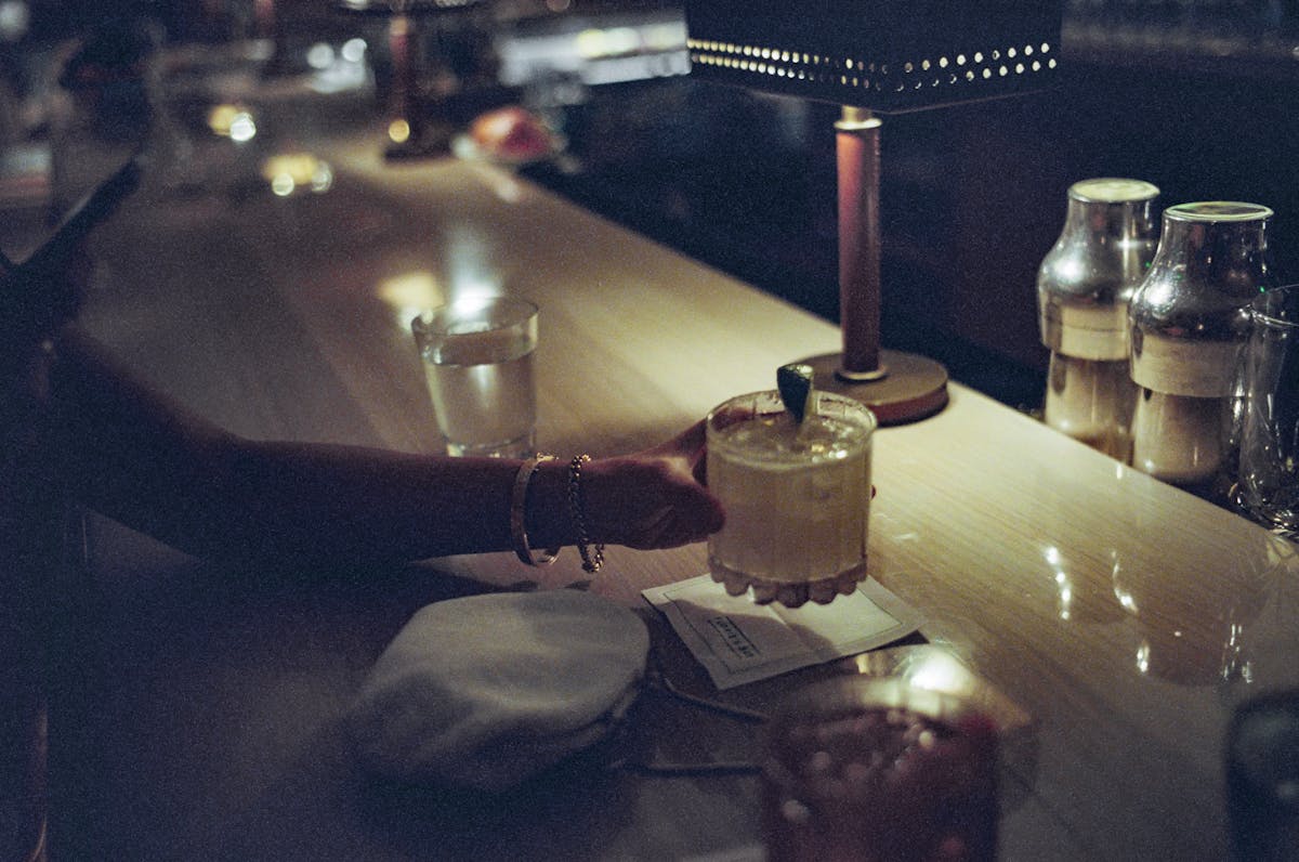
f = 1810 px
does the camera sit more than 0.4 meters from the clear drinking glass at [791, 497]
yes
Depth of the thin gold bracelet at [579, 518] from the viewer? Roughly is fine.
0.90 meters
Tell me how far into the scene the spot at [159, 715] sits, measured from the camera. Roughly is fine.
0.83 meters
